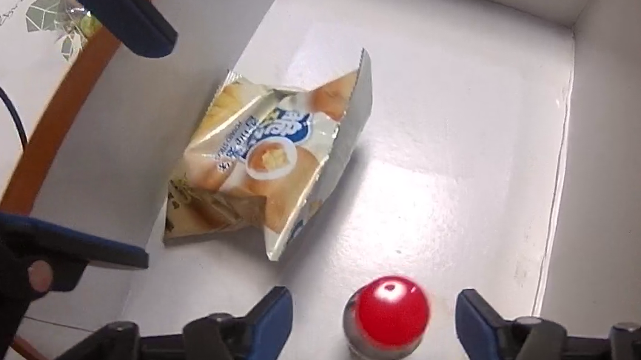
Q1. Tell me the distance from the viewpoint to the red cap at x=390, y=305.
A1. 118 millimeters

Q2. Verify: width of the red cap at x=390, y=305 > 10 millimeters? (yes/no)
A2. yes

